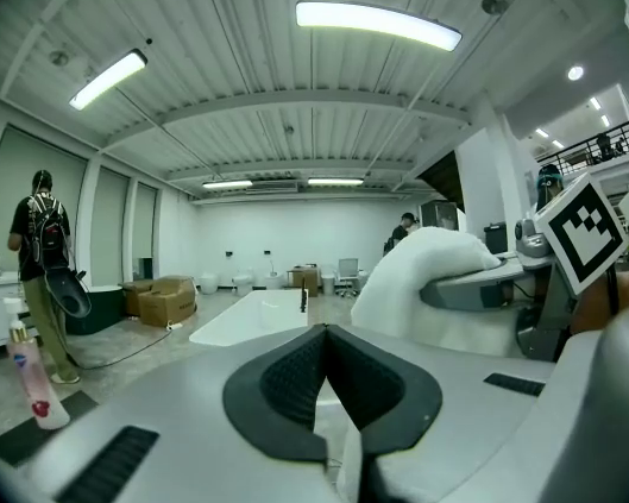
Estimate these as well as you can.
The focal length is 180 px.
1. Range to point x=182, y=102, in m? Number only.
1.521
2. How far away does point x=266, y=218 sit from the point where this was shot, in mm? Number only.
4876
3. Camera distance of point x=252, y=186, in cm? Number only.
416.9
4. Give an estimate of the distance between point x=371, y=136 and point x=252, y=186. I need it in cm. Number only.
298.2
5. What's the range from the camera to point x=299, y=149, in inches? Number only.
116.1
